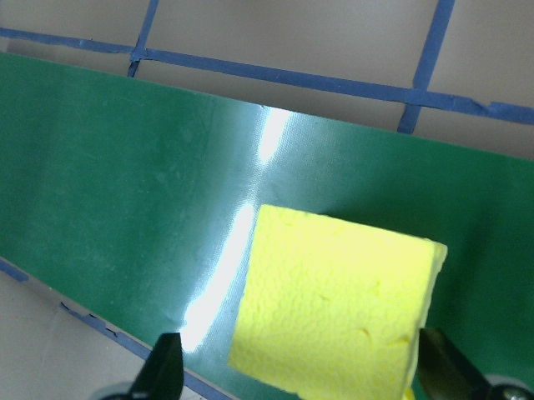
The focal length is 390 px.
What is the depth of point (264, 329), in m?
0.146
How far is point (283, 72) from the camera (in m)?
0.283
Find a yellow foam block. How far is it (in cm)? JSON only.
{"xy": [334, 308], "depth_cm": 13.7}
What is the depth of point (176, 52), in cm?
32.8
